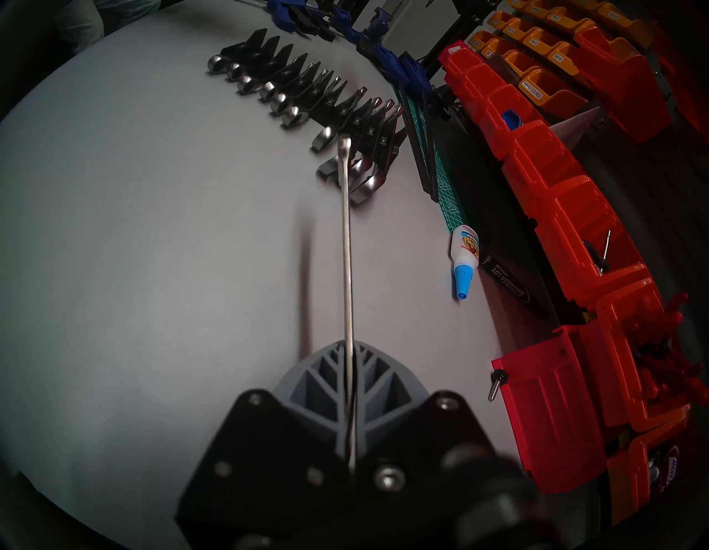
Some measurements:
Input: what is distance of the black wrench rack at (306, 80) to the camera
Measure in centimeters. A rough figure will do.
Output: That's 28 cm.
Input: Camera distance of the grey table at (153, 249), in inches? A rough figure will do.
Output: Close to 5 in.
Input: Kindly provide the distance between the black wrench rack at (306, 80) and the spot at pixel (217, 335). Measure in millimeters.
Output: About 287 mm apart.
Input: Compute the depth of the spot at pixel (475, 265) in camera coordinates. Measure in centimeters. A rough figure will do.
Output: That's 28 cm.
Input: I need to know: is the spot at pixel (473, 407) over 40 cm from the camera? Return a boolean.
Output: false
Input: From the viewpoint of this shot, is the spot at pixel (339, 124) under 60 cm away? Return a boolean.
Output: true
